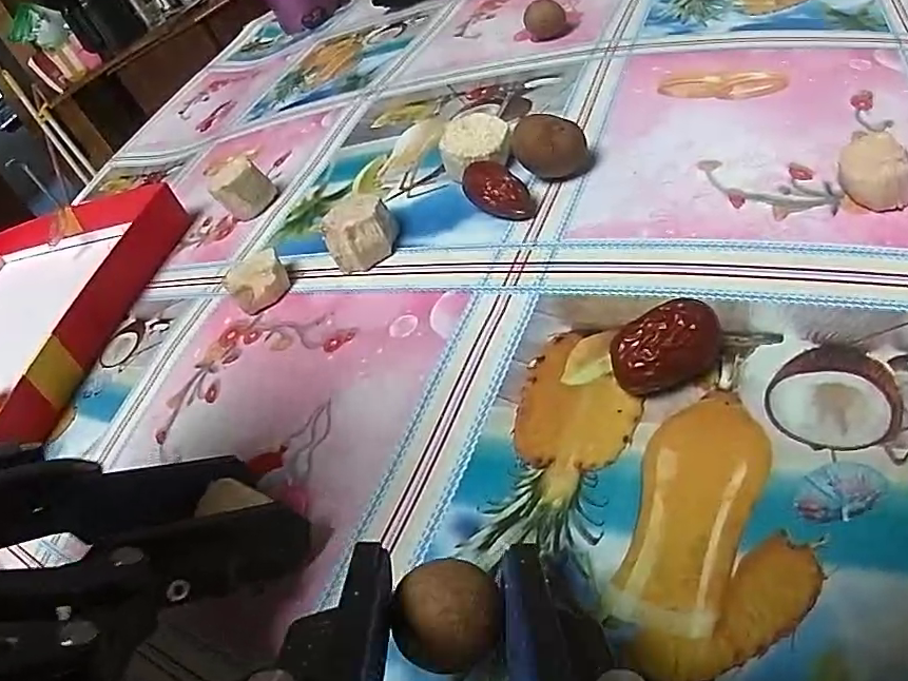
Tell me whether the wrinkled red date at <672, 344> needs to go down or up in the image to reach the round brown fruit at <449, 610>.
down

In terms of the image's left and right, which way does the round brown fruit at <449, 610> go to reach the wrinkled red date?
right

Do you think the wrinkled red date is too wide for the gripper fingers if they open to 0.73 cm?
yes

